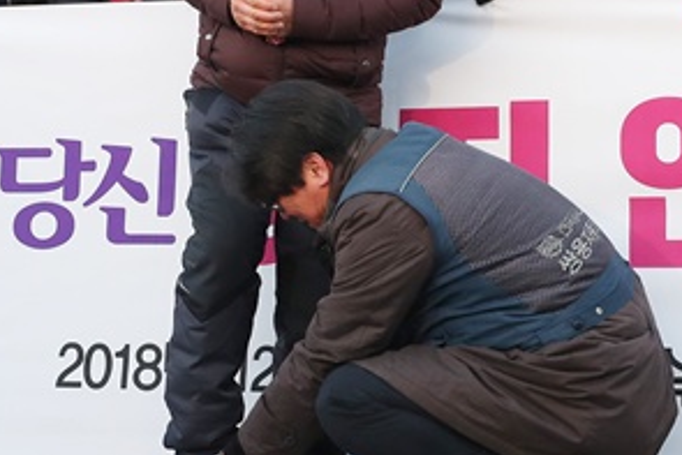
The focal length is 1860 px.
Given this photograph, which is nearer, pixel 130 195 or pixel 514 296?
pixel 514 296

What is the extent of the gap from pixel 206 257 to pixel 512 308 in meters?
0.85

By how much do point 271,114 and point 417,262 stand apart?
0.43 meters

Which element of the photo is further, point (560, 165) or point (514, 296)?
point (560, 165)

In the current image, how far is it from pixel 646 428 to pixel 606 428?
11 centimetres

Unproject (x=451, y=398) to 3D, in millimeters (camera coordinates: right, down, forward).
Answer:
(231, 356, 3894)

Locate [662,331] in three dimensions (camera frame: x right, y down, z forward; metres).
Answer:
(0.81, 0.26, 4.67)

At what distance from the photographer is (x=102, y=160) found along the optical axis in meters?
5.18

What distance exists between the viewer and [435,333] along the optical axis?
399 cm

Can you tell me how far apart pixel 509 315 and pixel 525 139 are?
100 cm

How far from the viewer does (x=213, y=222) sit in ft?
14.5

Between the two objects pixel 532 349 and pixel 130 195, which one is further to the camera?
pixel 130 195

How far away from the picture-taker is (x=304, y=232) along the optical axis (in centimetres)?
460

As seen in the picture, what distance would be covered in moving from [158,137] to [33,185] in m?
0.39

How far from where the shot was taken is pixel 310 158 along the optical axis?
3.89m

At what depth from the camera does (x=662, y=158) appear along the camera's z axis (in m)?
4.71

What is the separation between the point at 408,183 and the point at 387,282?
8.3 inches

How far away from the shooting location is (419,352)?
396 centimetres

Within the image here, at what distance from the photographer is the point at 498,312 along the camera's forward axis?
3.93 meters

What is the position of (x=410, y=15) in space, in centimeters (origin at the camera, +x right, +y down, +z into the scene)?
(16, -50, 440)

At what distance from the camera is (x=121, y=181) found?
16.9 ft
